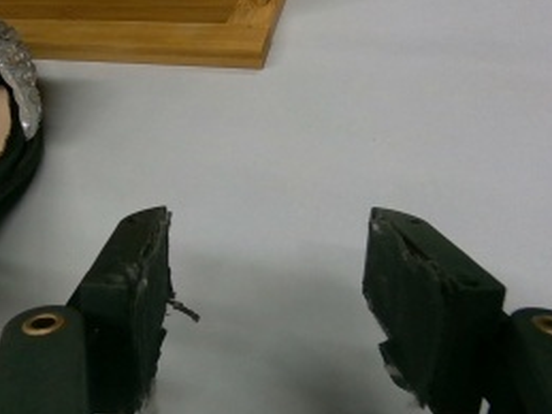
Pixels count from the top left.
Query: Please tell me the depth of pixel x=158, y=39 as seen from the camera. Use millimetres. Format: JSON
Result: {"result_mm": 206}
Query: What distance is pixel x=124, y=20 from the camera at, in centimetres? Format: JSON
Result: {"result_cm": 22.7}
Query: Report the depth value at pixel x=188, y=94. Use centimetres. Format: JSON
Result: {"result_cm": 19.5}
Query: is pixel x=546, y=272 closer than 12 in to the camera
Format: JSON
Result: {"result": true}
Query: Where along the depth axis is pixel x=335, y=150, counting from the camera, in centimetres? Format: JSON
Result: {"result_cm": 17.1}
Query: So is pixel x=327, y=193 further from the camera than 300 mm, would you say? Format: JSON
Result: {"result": false}
